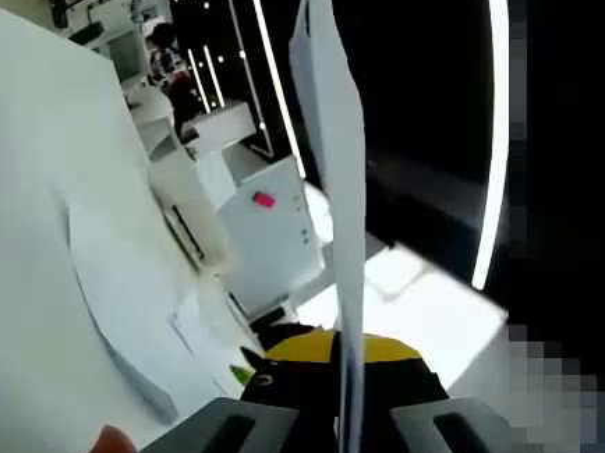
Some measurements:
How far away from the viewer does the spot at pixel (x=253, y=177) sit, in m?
The camera is 1.3m from the spot at pixel (x=253, y=177).
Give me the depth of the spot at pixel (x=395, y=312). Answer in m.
That's 2.8m.
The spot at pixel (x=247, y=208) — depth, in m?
It's roughly 1.4m from the lens.
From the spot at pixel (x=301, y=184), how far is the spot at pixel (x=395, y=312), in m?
Straight line: 2.0m.
